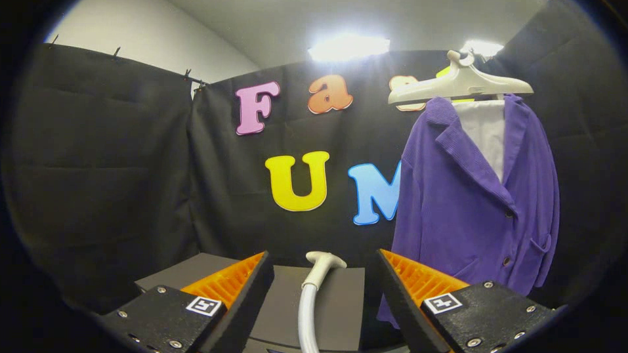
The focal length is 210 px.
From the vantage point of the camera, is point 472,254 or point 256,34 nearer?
point 472,254

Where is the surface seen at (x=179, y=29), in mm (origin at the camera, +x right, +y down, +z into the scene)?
(-1016, -1202, 959)

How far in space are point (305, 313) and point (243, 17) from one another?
7.004 feet

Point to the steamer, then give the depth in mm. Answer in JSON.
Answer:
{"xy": [323, 264], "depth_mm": 446}

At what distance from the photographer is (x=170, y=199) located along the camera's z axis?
903 mm

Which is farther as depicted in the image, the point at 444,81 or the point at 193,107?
the point at 193,107

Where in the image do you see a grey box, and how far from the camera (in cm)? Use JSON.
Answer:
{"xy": [322, 304], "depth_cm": 35.3}

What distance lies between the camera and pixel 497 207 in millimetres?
283

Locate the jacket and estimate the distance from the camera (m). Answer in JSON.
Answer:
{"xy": [474, 200], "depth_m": 0.305}

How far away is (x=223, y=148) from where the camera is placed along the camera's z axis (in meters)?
1.01

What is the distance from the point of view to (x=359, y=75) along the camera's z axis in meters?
0.90

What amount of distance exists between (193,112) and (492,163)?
133.0cm

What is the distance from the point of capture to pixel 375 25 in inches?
59.49

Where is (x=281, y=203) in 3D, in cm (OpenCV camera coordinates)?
(-14.2, 13.9, 93.8)

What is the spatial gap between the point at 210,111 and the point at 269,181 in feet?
1.88

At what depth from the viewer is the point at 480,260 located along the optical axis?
0.979 feet

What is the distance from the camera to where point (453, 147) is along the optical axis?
30.5 centimetres

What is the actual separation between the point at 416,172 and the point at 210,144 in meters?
1.01

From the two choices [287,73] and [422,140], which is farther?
[287,73]

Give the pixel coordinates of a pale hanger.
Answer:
(459, 86)

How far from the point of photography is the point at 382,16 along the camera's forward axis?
136.1 cm
